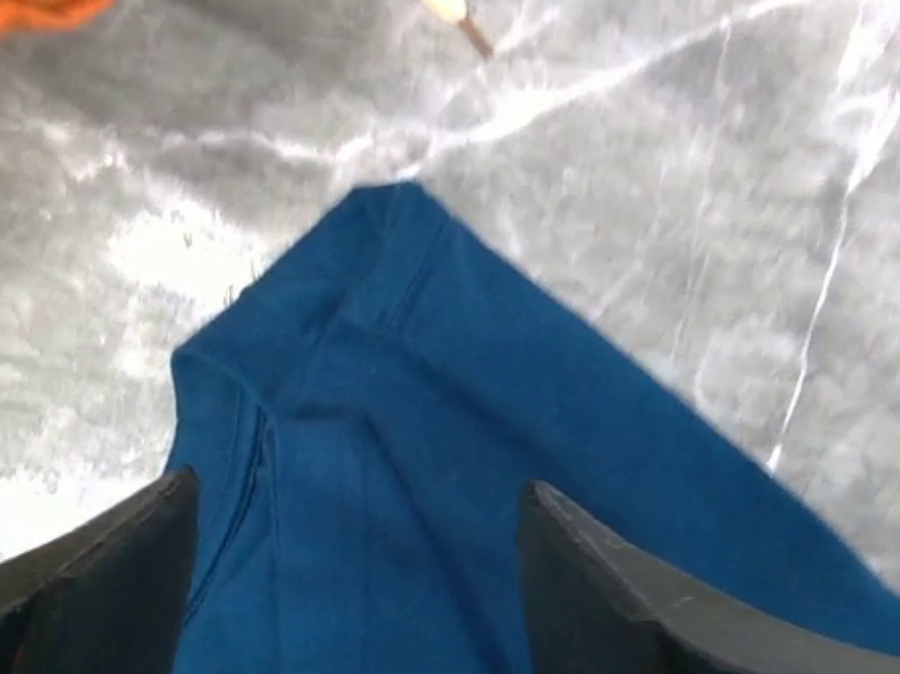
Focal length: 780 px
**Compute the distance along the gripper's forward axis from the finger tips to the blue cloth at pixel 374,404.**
6.1 cm

